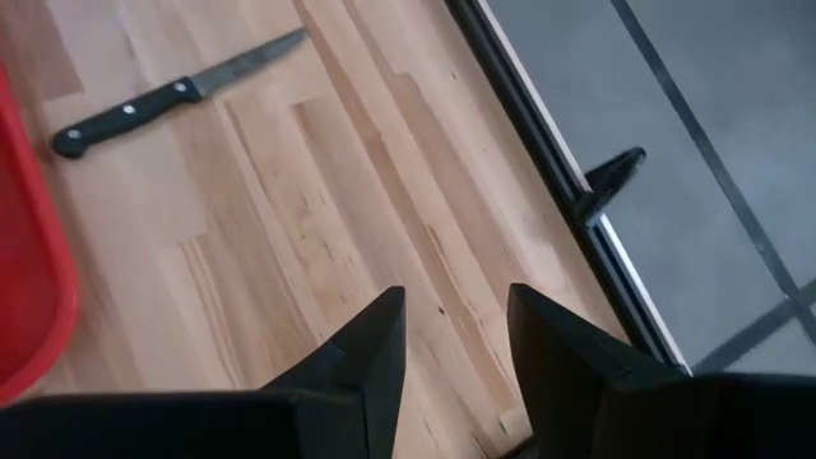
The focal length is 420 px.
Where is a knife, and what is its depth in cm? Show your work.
Position in the image: (188, 89)
Opposite edges: (55, 151), (307, 33)
Apparent size = sqrt((307 - 55)**2 + (151 - 33)**2) = 278 px
Physical size ~ 21.0 cm
Depth = focal length * physical size / apparent size = 420 * 21.0 / 278 = 31.7 cm
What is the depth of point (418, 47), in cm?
38.8
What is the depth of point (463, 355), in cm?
33.2
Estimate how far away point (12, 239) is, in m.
0.28
